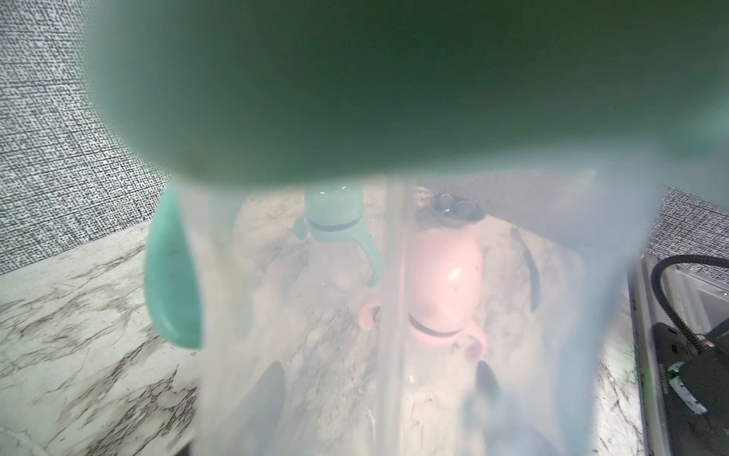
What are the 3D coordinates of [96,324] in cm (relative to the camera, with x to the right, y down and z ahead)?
(-30.0, 9.4, 27.6)

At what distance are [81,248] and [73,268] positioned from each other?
0.037 meters

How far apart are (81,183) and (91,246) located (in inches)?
3.89

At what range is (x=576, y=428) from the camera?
26.3 centimetres

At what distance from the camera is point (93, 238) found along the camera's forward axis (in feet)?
1.186

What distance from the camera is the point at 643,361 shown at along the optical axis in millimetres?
318

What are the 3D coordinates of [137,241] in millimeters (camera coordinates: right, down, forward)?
(-339, 13, 366)

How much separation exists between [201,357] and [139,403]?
5.4 cm

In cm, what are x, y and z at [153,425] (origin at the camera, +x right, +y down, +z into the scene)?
(-19.1, 15.7, 22.1)

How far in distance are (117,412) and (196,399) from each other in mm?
62

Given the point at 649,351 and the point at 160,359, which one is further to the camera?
the point at 649,351

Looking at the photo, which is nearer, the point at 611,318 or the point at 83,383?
the point at 83,383

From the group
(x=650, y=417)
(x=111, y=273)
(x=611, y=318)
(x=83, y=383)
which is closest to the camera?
(x=83, y=383)

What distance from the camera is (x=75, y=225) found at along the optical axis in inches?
14.54

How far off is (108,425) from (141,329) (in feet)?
0.279

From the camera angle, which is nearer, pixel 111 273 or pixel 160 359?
pixel 160 359

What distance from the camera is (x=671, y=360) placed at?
0.304m

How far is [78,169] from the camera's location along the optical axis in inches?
14.45

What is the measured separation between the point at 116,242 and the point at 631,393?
685mm

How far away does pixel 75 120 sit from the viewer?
1.152 feet

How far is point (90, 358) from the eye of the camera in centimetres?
25.1

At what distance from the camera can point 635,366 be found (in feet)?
1.044

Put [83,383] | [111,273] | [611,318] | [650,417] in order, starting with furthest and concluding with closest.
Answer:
[611,318]
[111,273]
[650,417]
[83,383]
